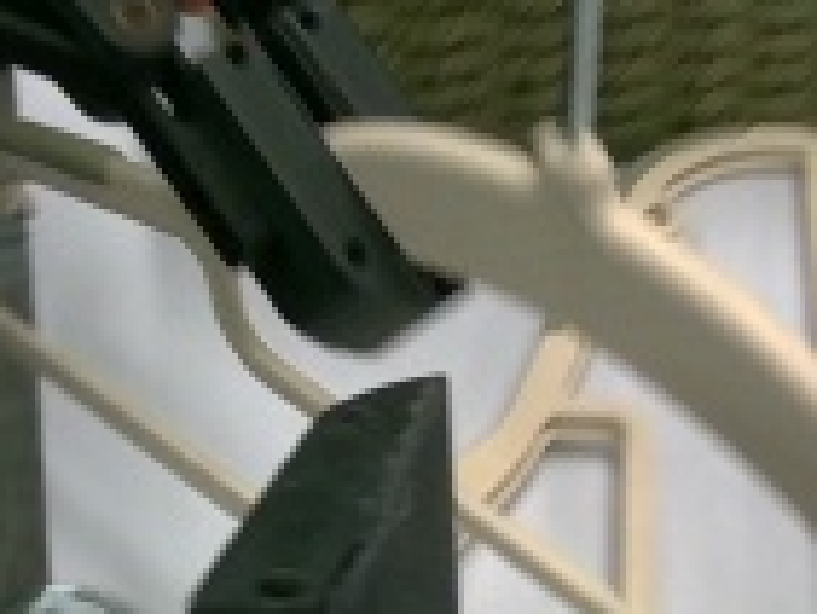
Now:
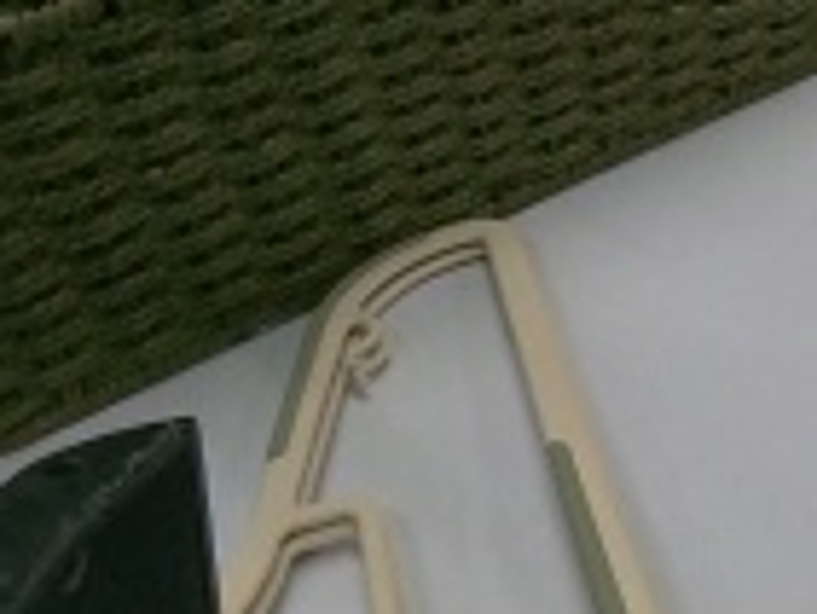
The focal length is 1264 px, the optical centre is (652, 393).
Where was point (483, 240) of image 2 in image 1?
[803, 152]
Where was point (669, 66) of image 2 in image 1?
out of view
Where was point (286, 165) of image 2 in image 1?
[642, 19]
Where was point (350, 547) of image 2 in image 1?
[607, 453]
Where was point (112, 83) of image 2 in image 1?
out of view
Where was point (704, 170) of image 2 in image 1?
out of view
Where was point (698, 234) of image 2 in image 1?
out of view
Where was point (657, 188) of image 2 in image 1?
out of view
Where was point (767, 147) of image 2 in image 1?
out of view
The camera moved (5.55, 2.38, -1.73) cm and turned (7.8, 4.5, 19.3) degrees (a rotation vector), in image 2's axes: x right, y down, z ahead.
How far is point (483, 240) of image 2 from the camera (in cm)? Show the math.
In image 1: (803, 152)
Lens distortion: small
Corrected for the turn = (803, 152) rotated by (-7.8, -4.5, -19.3) degrees = (645, 305)
Parallax in x = 645 - 483 = 162 px
Pixels from centre = 645 - 652 = -7 px
Depth = (focal length × move right - pixels from centre × move ahead) / parallax = (1264 × 5.55 - (-7) × (-1.73)) / 162 = (7015.2 - 12.11) / 162 = 7003.09 / 162 = 43.2 cm
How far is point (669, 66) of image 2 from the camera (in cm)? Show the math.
In image 1: out of view, so can't triangulate
Depth by eye ≈ 46.5 cm
